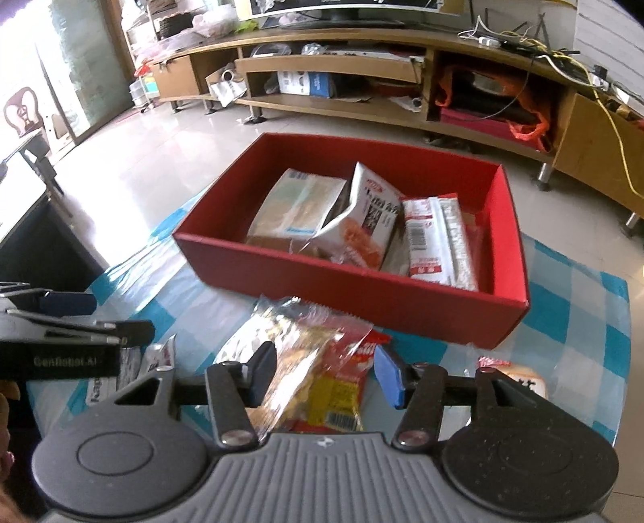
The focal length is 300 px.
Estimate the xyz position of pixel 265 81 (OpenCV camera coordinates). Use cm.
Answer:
(-23.5, -80.4, 100.0)

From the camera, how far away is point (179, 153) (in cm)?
107.5

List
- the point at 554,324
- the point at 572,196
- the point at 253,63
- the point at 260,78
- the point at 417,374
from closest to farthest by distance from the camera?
the point at 417,374, the point at 554,324, the point at 572,196, the point at 253,63, the point at 260,78

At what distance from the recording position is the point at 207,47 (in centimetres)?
90.4

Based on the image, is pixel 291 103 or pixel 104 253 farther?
pixel 291 103

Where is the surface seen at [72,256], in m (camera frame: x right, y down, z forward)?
(-0.333, -0.032, 0.292)

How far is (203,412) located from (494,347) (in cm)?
24.2

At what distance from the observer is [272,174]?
359 millimetres

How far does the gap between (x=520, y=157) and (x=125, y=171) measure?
1624 millimetres

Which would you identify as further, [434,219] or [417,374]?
[434,219]

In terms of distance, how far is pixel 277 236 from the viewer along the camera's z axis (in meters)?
0.258

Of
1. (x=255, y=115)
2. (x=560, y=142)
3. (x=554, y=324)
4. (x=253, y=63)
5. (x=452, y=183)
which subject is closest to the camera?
(x=554, y=324)

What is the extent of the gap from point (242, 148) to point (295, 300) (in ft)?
3.191

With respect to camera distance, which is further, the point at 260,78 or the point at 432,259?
the point at 260,78

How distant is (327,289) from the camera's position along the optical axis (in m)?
0.219

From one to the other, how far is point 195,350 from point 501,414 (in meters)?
0.245

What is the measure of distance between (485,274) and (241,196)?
263mm

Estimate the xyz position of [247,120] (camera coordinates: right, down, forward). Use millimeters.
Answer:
(-329, -690, 1130)

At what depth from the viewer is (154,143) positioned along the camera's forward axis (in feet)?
3.992

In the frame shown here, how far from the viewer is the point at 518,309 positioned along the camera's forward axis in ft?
0.552

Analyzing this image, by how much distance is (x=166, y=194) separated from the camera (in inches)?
35.35

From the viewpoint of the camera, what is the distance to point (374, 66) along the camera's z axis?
66.5cm

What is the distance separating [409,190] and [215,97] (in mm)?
1174
